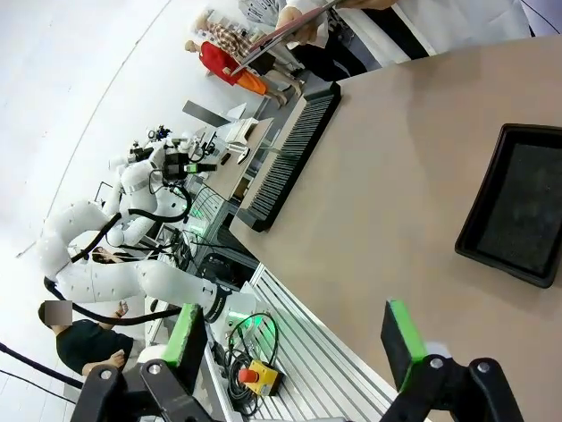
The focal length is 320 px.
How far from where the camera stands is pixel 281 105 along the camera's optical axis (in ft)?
14.754

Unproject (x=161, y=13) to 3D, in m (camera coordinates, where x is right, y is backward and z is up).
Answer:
(-1.912, -4.229, 3.148)

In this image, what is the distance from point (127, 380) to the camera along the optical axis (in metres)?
0.092

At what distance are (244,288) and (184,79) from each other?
4457 mm

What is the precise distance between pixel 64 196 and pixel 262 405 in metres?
5.104

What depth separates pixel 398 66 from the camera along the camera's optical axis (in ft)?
2.290

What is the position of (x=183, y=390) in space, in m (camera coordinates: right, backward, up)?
(-0.030, -0.084, -0.054)

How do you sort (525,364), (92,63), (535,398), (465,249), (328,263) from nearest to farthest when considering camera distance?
(535,398) < (525,364) < (465,249) < (328,263) < (92,63)

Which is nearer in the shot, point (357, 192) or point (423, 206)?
point (423, 206)

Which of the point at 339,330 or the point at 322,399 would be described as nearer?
the point at 339,330

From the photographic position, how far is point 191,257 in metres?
2.003

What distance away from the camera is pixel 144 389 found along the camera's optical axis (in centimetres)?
8.9

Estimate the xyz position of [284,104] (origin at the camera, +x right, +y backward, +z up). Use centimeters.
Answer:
(4.9, -445.2, 152.9)

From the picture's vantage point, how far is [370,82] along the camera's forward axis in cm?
77.9

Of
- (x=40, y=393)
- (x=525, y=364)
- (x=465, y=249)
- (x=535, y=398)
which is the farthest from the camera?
(x=40, y=393)

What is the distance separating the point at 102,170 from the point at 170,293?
4564 millimetres

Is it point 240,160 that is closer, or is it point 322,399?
point 322,399

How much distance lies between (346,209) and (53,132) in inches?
208.30

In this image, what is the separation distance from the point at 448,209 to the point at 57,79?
5583 mm

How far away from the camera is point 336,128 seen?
32.33 inches

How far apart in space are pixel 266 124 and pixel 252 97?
3.376 metres

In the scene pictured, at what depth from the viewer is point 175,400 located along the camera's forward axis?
79 millimetres

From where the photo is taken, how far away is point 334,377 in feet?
2.058
